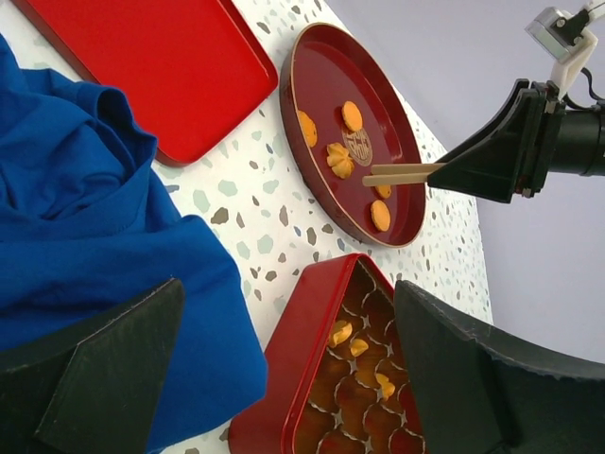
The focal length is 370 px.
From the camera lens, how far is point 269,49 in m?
0.405

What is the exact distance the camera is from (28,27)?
0.725 feet

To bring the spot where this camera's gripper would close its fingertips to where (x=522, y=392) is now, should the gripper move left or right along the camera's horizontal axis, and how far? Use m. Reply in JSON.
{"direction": "right", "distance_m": 0.045}

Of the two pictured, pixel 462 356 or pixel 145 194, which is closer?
pixel 462 356

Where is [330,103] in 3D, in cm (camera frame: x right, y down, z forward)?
(2.8, -16.0, 46.7)

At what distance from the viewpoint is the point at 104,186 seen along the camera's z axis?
190mm

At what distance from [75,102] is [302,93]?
0.271m

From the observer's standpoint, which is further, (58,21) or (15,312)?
(58,21)

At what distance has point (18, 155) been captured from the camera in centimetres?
17.0

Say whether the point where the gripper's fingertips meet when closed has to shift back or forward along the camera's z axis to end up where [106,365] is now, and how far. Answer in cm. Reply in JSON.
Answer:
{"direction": "back", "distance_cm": 5.8}

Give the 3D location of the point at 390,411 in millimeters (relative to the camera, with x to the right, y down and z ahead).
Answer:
(73, 162, 326)

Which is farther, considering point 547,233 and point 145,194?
point 547,233

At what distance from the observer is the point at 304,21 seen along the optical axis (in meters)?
0.479

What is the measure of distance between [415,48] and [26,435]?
715 mm

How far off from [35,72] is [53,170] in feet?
0.257

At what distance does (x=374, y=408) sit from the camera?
0.312 meters

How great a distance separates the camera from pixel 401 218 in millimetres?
535

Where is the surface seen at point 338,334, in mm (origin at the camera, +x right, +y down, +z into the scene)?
(25, 85, 301)

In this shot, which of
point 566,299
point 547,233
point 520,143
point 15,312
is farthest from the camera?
point 547,233

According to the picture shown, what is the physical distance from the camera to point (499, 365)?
71 millimetres

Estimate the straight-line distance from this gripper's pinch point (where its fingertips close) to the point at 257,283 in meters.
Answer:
0.163

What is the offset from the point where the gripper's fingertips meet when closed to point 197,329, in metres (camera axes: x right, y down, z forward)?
(-0.043, 0.021, 0.020)

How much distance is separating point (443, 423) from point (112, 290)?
0.453 ft

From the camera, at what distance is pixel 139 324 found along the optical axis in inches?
4.26

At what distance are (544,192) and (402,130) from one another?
1.528 ft

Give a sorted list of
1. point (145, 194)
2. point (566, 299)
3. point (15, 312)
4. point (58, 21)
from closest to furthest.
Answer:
point (15, 312), point (145, 194), point (58, 21), point (566, 299)

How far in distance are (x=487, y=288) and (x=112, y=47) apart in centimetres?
77.8
